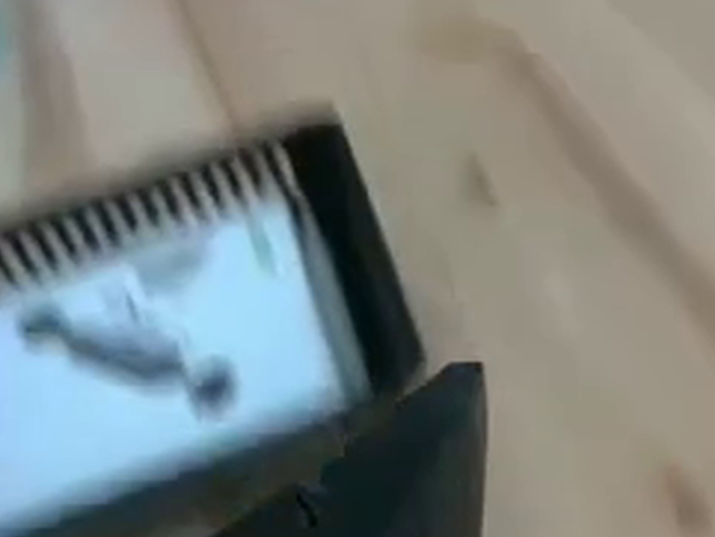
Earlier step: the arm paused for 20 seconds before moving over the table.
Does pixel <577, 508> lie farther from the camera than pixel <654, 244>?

No.

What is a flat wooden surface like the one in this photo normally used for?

It is normally used as a place to set things down or work on them.

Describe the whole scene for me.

A dark-edged item with a bright white face, a blurry grey picture and a row of black-and-light stripes lies on pale wood with darker grain marks. A dark, pointed part juts in from the bottom edge. The photo is quite blurry.

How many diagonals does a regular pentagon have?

Five

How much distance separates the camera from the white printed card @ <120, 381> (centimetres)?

30.3 centimeters.

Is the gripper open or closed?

Can't tell from this view

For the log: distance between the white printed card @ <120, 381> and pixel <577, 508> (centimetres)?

13.8 centimeters.

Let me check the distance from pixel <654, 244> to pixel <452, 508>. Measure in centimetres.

25.7 centimeters.

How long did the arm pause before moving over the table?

20 seconds

